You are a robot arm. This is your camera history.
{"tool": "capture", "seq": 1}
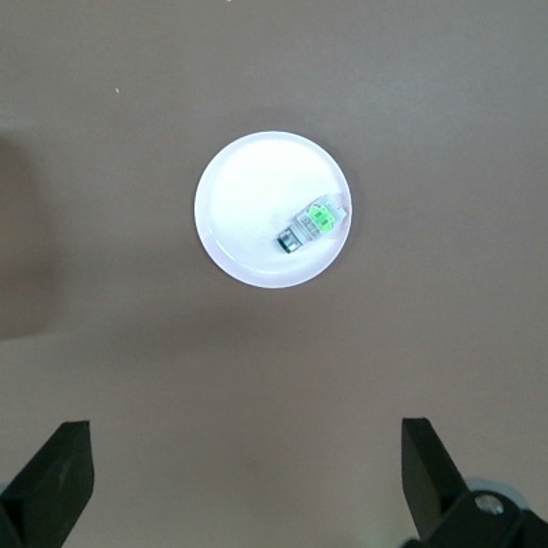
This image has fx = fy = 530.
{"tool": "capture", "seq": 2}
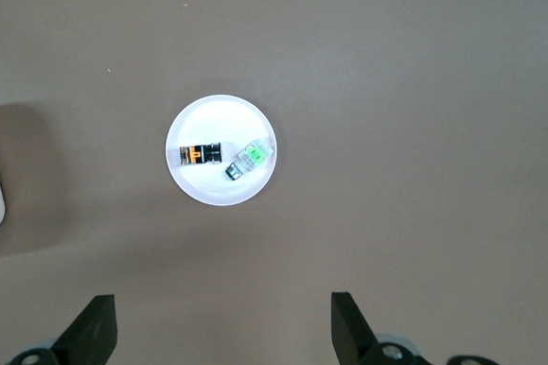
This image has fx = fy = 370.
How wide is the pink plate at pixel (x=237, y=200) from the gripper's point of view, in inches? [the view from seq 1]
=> The breadth of the pink plate at pixel (x=237, y=200) is about 7.3 in.
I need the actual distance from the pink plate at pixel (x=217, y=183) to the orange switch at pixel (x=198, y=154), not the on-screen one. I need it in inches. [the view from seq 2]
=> The pink plate at pixel (x=217, y=183) and the orange switch at pixel (x=198, y=154) sit about 2.3 in from each other.
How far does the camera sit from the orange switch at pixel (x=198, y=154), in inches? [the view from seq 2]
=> The depth of the orange switch at pixel (x=198, y=154) is 23.8 in.
